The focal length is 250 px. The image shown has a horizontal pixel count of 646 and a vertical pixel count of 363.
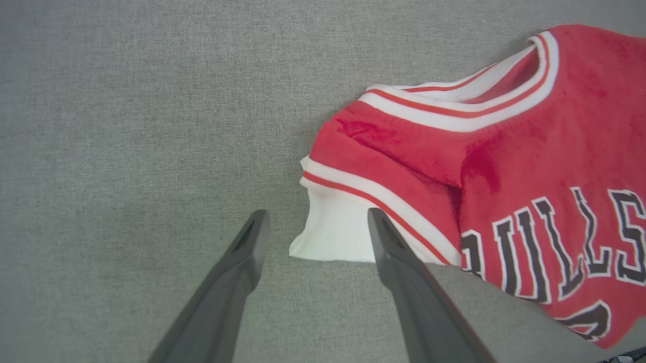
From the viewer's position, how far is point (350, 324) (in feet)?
0.55

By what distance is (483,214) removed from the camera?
0.14 meters

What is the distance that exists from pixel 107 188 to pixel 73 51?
10.4 centimetres

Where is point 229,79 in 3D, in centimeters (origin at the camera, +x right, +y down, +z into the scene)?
(-6.5, -7.6, 16.4)

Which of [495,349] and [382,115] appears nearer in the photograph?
[382,115]

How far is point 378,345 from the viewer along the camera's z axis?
0.565 ft

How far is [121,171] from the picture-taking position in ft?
0.50

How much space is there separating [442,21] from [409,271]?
0.685ft

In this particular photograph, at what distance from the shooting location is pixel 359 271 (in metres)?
0.17

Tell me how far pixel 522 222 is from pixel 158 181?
0.22 metres

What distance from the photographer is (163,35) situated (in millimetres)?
164

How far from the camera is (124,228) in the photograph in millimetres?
150

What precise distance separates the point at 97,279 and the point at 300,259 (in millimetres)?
129

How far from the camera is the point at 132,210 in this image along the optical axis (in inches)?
5.97

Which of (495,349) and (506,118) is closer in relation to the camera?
(506,118)

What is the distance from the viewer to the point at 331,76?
173 mm

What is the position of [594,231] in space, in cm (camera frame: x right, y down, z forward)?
(17.4, 2.7, 15.1)

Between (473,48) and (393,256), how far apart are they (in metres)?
0.20

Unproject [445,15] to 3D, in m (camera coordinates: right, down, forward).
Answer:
(0.096, -0.141, 0.192)

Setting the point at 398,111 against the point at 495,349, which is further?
the point at 495,349

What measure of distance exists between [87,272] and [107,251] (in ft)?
0.06
